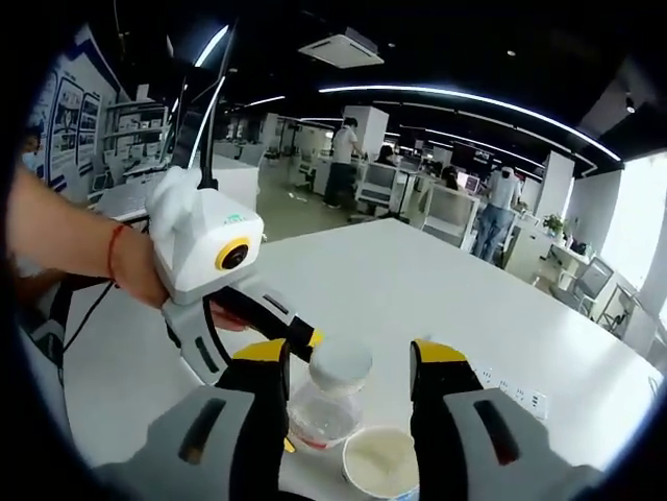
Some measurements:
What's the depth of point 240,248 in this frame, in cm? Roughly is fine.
12

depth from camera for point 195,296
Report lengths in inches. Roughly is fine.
4

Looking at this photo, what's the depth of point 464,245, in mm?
1751

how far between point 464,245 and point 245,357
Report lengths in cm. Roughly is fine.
200

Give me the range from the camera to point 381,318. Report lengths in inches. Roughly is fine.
15

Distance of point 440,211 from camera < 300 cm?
Yes.

